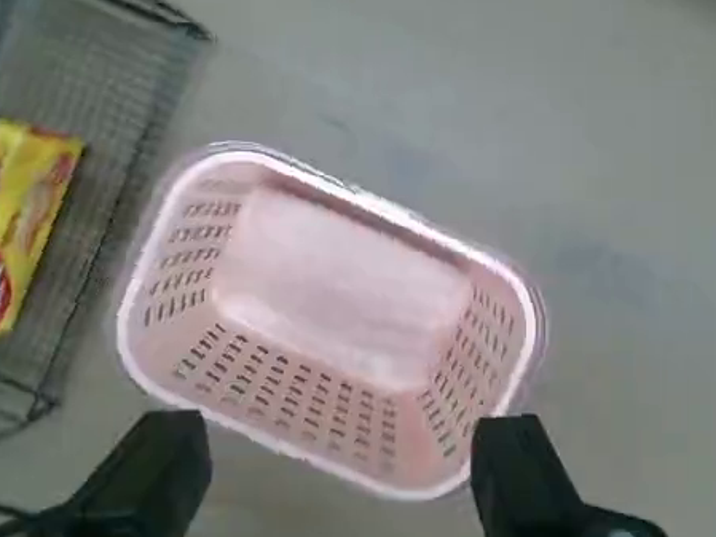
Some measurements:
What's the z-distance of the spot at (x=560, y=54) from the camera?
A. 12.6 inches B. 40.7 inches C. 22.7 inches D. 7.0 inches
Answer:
C.
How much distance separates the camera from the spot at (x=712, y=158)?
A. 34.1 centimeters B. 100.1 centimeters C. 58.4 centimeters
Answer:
C.
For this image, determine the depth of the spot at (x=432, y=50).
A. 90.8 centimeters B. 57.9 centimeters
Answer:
B.
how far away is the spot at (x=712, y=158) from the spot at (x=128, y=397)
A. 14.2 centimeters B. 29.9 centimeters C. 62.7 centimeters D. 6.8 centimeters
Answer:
C.
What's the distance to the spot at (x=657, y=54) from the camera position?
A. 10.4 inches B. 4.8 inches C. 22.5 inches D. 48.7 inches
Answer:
C.
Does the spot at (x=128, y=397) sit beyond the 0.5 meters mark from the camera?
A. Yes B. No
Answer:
A.
